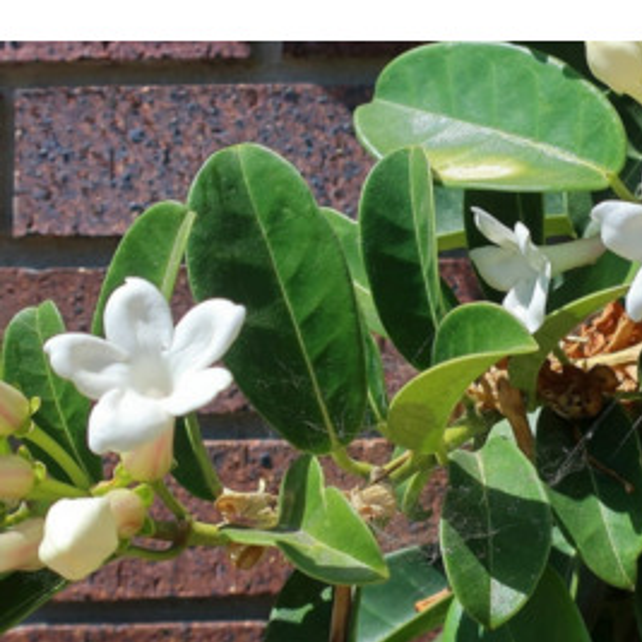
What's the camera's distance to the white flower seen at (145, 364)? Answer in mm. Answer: 615 millimeters
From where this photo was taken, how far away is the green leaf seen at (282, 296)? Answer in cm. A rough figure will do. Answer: 67 centimeters
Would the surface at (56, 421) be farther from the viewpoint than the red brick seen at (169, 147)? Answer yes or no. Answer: No
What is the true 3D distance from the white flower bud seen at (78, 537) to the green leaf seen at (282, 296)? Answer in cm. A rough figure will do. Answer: 11 centimeters
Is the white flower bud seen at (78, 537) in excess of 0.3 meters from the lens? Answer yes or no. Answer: Yes
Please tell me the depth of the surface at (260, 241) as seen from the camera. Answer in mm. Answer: 667 millimeters
